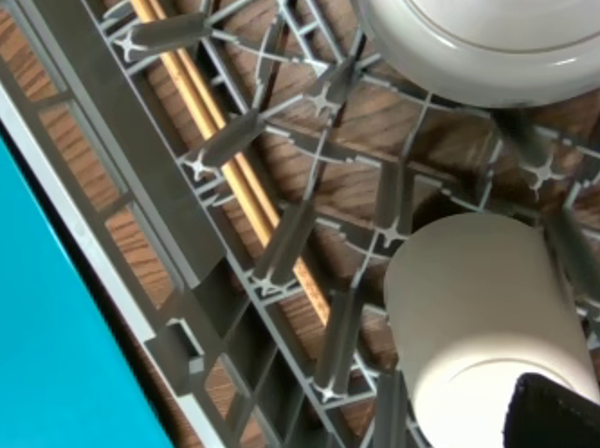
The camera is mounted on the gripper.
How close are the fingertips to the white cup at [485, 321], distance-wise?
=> 125 mm
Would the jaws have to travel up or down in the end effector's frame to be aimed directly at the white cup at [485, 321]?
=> down
